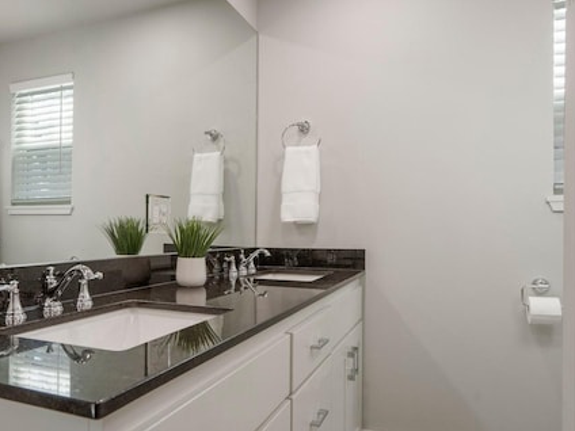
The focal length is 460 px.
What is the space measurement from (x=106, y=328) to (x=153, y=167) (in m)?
0.80

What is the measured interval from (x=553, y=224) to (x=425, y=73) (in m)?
0.87

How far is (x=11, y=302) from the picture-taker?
100 centimetres

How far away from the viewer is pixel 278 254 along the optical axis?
250cm

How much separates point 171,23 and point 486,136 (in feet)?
4.79

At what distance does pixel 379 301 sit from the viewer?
2314 millimetres

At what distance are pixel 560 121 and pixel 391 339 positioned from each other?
3.94 ft

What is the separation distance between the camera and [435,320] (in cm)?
223

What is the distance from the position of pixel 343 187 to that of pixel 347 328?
2.41 feet

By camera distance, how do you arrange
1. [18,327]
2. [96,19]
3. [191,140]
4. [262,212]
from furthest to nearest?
[262,212] → [191,140] → [96,19] → [18,327]

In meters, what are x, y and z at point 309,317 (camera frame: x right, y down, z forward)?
(0.07, 0.32, 1.45)

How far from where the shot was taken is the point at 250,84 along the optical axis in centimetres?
249

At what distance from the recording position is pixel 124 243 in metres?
1.60

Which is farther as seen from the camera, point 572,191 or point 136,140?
point 136,140

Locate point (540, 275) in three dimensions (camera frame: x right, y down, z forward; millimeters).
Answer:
(1068, 259, 2095)

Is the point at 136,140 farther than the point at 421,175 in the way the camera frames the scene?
No

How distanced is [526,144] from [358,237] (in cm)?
83

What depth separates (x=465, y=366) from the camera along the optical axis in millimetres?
2174

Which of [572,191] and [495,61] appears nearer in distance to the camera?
[572,191]

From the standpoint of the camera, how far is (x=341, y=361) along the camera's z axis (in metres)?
1.84

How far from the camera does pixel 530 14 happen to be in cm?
212

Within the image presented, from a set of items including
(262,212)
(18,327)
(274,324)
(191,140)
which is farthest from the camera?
(262,212)

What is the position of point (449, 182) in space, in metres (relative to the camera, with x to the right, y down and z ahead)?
(0.74, -0.15, 2.22)
